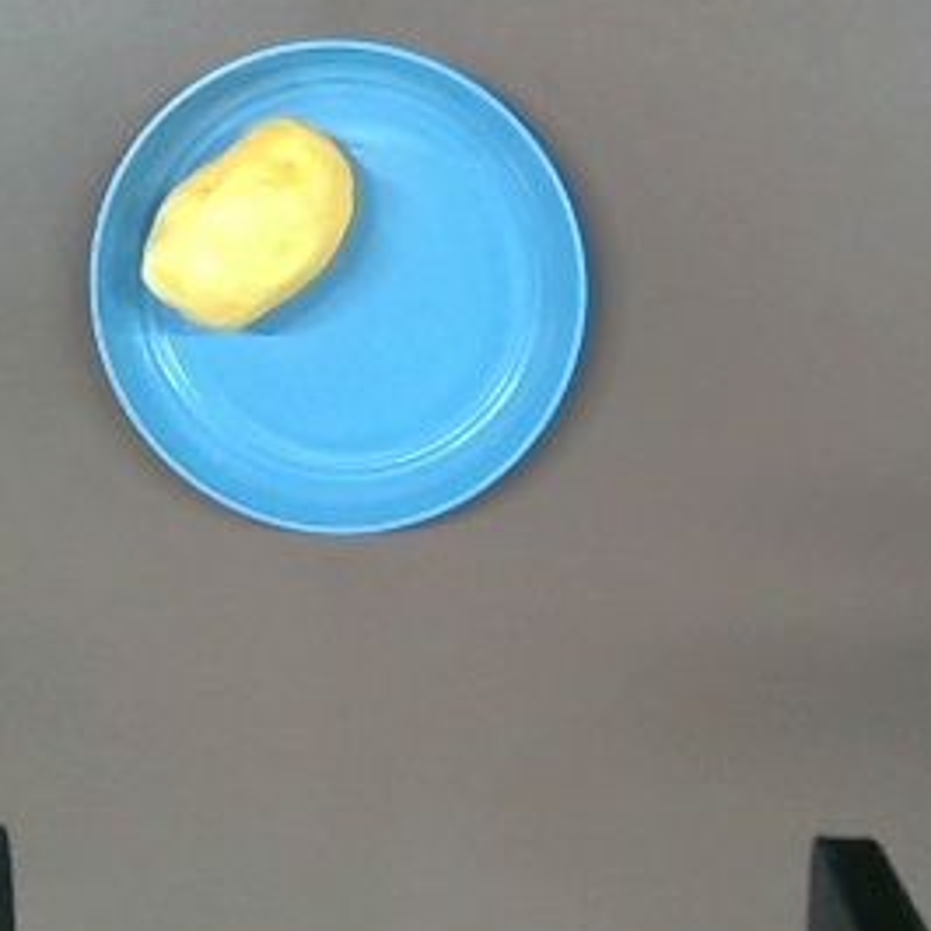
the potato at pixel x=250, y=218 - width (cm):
6.0
